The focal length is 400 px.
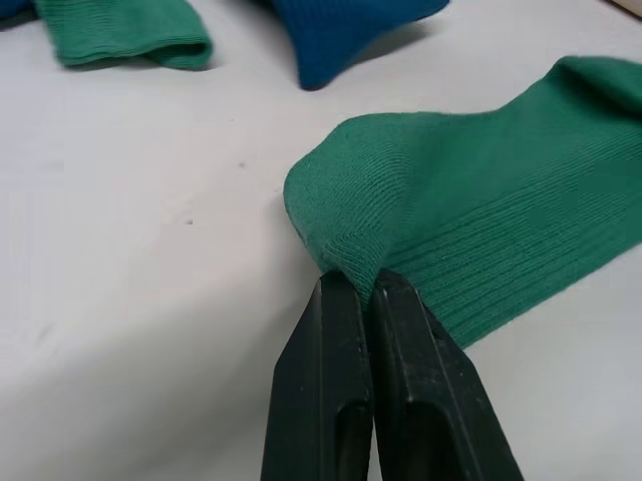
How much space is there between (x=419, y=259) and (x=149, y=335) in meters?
0.078

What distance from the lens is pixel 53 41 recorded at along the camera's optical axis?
0.147m

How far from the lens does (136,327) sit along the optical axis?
10.3 cm

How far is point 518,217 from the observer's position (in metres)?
0.136

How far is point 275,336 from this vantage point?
108 mm

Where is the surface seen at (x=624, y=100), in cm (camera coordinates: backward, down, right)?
(-16.8, -5.9, 12.9)

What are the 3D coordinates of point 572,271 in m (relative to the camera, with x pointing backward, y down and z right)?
(-0.137, 0.011, 0.087)

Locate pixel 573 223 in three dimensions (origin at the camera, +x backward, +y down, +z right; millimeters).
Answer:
(-143, -5, 91)

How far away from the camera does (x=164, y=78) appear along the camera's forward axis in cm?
15.5

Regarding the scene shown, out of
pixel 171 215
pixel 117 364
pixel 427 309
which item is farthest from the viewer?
pixel 171 215

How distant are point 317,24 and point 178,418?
0.496 ft

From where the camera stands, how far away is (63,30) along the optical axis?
147 millimetres

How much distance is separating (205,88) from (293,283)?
90mm

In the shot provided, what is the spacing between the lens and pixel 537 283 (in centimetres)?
13.0

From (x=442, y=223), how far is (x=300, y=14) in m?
0.105

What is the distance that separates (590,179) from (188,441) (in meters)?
0.163

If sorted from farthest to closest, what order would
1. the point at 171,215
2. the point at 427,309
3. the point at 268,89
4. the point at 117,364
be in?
1. the point at 268,89
2. the point at 171,215
3. the point at 117,364
4. the point at 427,309

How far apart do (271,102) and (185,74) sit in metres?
0.036

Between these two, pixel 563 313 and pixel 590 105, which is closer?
pixel 563 313

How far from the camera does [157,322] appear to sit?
10.5cm

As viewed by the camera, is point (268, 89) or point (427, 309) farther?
point (268, 89)

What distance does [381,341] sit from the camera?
6.9cm

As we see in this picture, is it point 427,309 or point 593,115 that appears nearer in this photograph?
point 427,309
